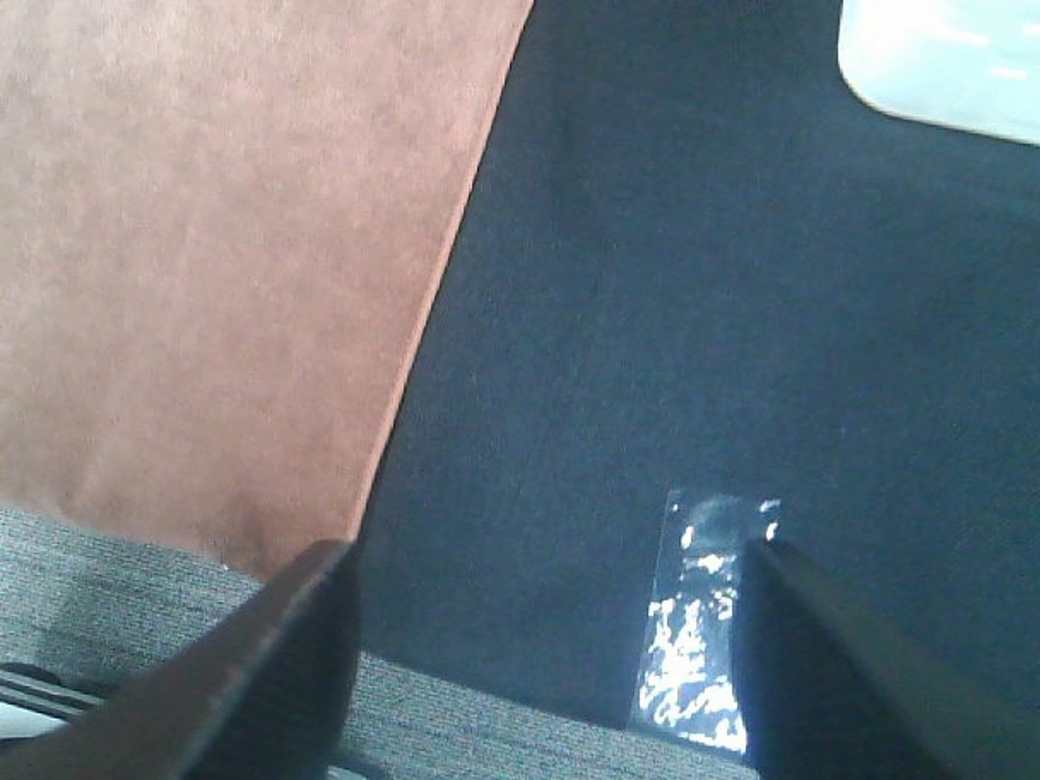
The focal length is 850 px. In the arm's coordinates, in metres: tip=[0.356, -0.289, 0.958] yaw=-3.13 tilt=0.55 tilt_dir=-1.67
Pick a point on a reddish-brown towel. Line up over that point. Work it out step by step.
Reddish-brown towel: at (236, 178)
Where the gripper would land: (495, 561)
Gap right in the picture ≈ -0.118 m
Gap up in the picture ≈ 0.168 m
Picture right, in the arm's axes = (cos(yaw), sin(yaw)) = (cos(-3.13), sin(-3.13)) = (-1.000, -0.012)
Picture up, in the arm's axes = (-sin(yaw), cos(yaw)) = (0.012, -1.000)
Move = gap right * picture right + gap up * picture up = -0.118 * (-1.000, -0.012) + 0.168 * (0.012, -1.000) = (0.120, -0.167) m
New position = tip + move = (0.356, -0.289) + (0.120, -0.167) = (0.476, -0.456) m
Length of the move = sqrt(0.120^2 + (-0.167)^2) = 0.206 m
Lined up before moving (within 0.02 m)? 0.206 >= 0.02, so no
